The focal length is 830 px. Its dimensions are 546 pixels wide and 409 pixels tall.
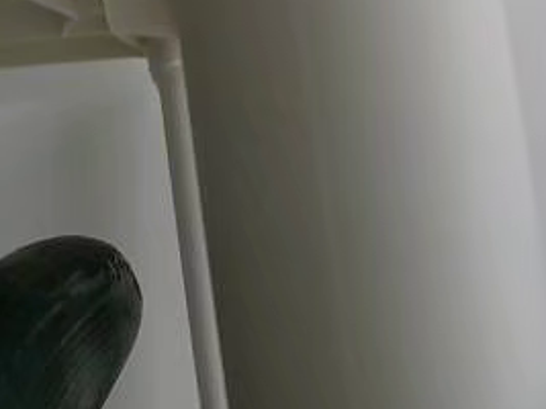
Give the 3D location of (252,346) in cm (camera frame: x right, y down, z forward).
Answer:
(-0.2, 1.4, 8.3)

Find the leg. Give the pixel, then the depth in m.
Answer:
(350, 205), 0.077 m

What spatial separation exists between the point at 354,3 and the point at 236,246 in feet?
0.087

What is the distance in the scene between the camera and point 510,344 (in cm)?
7.9

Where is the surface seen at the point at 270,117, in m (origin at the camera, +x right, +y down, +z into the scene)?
(0.000, -0.008, 0.079)

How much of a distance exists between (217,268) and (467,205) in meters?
0.027

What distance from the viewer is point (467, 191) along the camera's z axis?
0.256 feet

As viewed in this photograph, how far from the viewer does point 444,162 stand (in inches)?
3.06

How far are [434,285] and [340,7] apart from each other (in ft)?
0.090

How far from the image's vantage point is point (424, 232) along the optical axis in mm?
77

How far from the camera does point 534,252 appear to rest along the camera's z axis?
84 millimetres

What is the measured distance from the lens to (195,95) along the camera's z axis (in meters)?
0.086

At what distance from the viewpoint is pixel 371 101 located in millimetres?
77

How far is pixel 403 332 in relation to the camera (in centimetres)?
7.5
